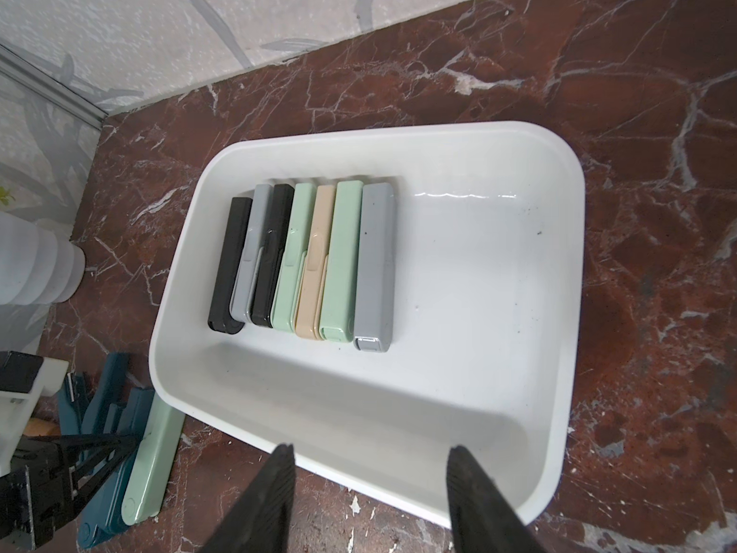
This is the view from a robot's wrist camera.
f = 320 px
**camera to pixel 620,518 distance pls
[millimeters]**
From the lens, pixel 620,518 is about 211 millimeters away.

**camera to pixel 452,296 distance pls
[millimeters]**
From the lens, pixel 452,296 is about 280 millimeters away.

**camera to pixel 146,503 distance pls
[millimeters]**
From the lens, pixel 146,503 is about 334 millimeters away.

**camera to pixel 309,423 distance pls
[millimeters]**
From the lens, pixel 309,423 is about 287 millimeters away.

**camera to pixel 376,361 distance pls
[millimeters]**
From the lens, pixel 376,361 is about 294 millimeters away.

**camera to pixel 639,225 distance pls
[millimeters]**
From the lens, pixel 639,225 is about 244 millimeters away.

